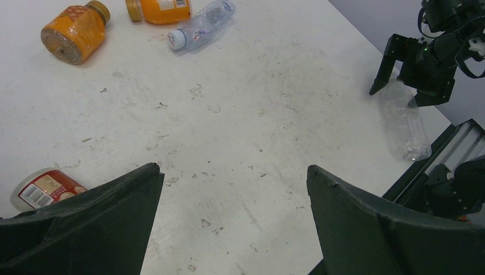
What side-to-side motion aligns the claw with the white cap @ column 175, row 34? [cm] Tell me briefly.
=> 11.6 centimetres left.
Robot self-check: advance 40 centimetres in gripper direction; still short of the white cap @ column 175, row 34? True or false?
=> False
